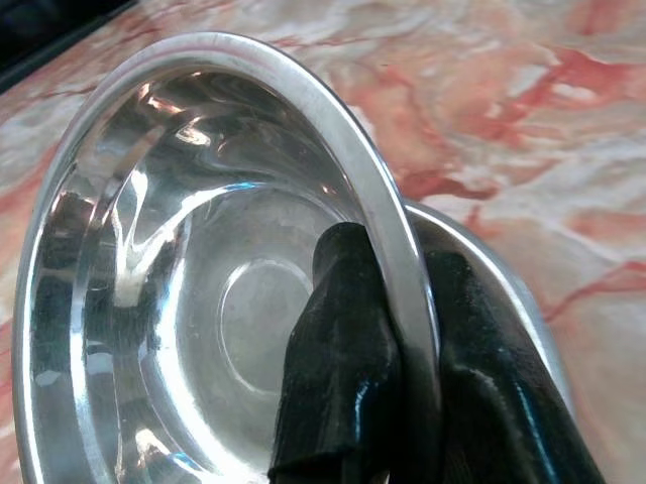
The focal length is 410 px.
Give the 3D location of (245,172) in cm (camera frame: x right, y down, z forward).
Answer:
(-2.5, -2.0, 13.4)

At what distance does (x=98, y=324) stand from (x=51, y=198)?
0.162 feet

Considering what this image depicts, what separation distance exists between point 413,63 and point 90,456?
0.321 metres

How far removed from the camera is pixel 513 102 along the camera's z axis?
0.256m

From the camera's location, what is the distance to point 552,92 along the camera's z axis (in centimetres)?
25.0

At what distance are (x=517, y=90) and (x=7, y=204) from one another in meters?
0.463

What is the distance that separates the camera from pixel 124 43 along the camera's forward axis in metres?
0.614

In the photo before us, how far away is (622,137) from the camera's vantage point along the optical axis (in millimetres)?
213

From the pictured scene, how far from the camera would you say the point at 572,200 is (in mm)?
198

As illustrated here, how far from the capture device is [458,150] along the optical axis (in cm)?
24.5

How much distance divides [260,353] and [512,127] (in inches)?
8.01

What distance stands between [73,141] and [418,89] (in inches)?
9.48

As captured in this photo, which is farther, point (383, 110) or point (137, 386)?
point (383, 110)

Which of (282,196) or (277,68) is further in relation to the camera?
(282,196)

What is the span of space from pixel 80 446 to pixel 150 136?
10.9 centimetres

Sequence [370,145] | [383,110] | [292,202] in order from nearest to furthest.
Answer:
[370,145]
[292,202]
[383,110]

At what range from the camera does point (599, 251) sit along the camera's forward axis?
178 mm

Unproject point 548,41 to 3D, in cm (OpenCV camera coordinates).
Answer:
(16.3, -13.7, 28.4)

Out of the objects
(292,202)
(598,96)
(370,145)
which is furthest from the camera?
(598,96)

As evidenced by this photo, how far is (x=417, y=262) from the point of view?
6.2cm

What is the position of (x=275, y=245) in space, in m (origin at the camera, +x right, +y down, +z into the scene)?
(-0.015, 0.004, 0.133)

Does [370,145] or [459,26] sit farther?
[459,26]

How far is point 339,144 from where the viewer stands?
0.230 ft
